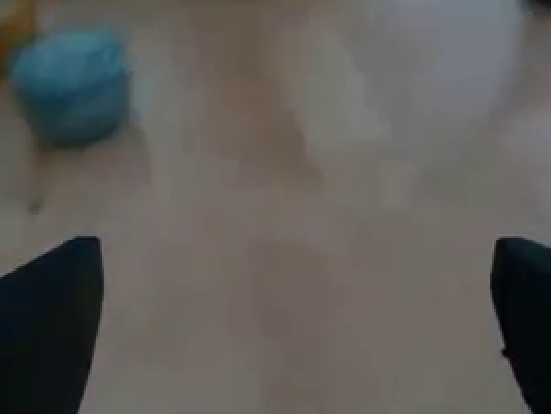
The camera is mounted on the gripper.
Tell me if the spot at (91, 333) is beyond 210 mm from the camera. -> No
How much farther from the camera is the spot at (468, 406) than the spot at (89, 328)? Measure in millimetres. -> 141 mm
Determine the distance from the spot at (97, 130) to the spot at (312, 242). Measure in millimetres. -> 133 mm
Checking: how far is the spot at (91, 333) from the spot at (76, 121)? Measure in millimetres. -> 256 mm
